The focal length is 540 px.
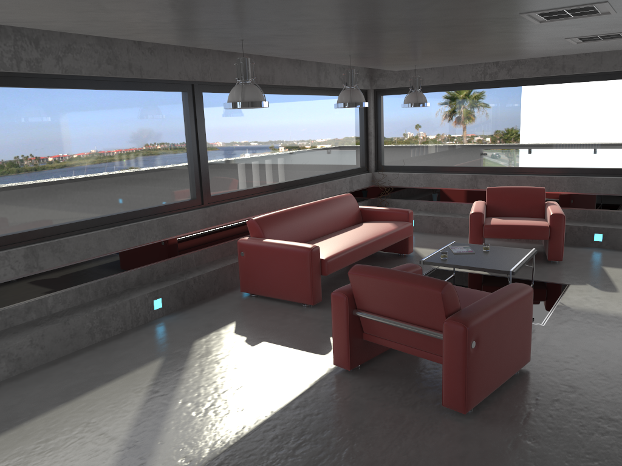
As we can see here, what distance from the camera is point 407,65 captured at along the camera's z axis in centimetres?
745

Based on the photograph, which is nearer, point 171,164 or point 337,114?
point 171,164

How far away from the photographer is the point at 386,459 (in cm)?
314

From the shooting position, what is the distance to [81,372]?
14.5 feet

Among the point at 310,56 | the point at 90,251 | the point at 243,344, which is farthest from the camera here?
the point at 310,56

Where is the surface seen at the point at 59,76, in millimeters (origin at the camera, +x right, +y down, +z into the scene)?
(-2308, -1439, 4937)

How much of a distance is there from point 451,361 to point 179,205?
12.8 feet

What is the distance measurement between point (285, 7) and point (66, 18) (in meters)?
1.37

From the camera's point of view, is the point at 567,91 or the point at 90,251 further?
the point at 567,91

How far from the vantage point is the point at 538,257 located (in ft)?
24.1

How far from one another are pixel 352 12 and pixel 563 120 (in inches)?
230

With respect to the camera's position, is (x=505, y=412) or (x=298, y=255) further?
(x=298, y=255)

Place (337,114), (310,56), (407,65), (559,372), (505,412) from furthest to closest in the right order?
(337,114)
(407,65)
(310,56)
(559,372)
(505,412)

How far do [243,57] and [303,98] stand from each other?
3.78 meters

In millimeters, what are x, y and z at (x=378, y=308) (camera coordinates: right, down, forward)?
(498, 556, 3961)

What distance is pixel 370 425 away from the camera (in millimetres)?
3490

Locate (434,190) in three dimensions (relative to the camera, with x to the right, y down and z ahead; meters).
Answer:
(2.14, -0.73, 9.36)

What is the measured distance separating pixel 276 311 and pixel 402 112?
5324 millimetres

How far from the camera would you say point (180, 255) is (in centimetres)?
624

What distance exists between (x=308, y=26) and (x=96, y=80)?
7.99 ft

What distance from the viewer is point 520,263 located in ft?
18.2

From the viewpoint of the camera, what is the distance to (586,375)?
4032 mm

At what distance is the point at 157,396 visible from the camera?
3.98 m
